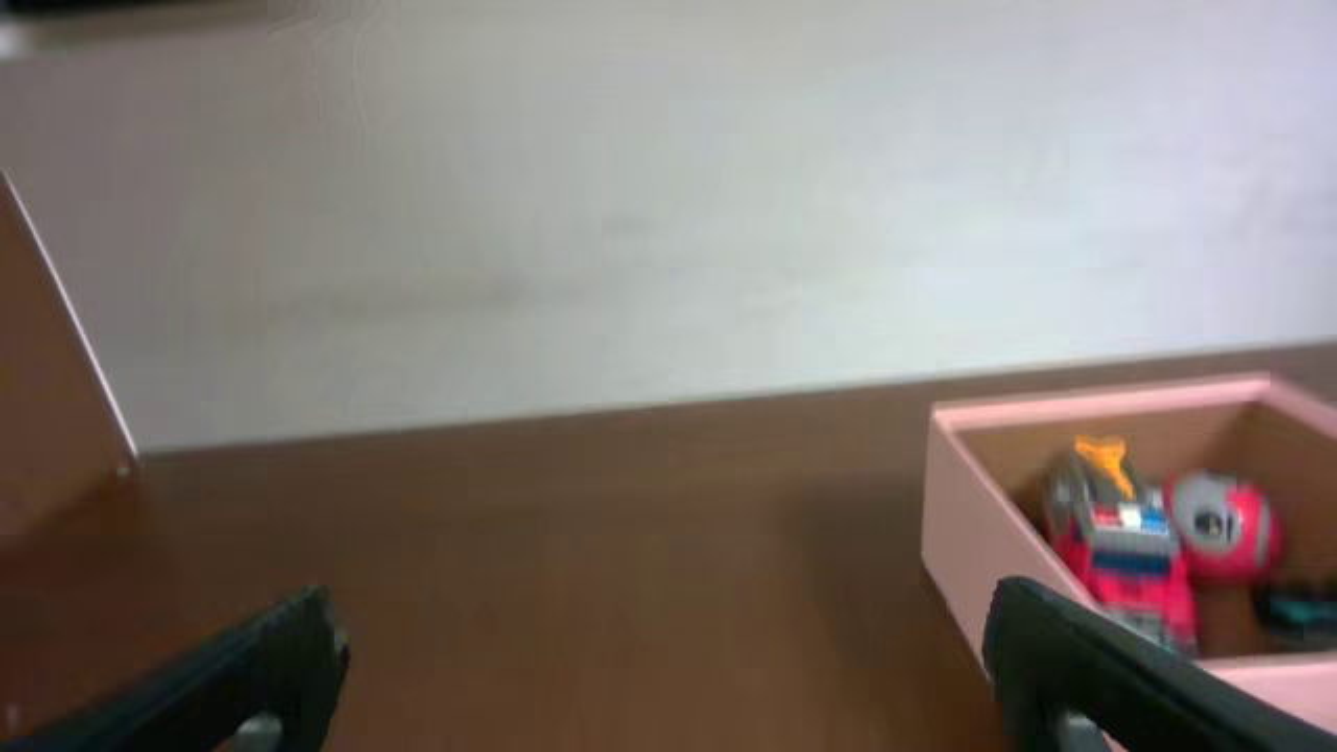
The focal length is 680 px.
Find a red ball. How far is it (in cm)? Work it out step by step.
Position in the image: (1227, 529)
Edge pixels: (1208, 472), (1244, 579)
Apparent size = sqrt((1244 - 1208)^2 + (579 - 472)^2) = 113 px
Physical size ≈ 5.6 cm
Distance = focal length * physical size / apparent size = 680 * 5.6 / 113 = 33.7 cm
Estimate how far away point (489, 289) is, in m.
0.614
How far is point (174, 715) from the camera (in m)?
0.064
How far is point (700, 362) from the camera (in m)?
0.642
